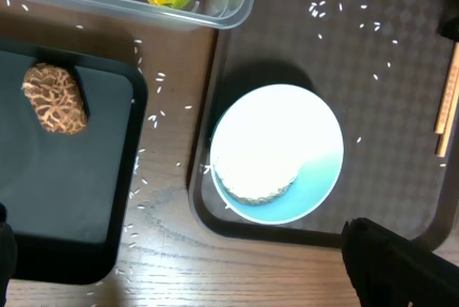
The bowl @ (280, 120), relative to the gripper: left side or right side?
right

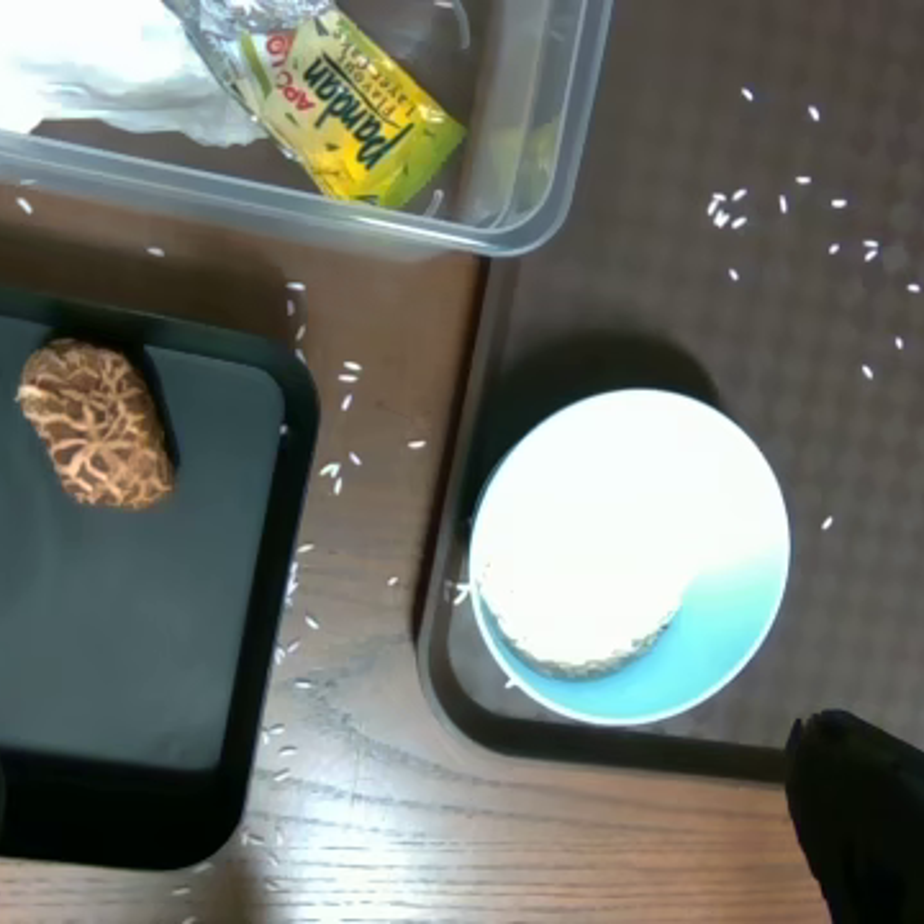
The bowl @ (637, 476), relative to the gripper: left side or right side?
right

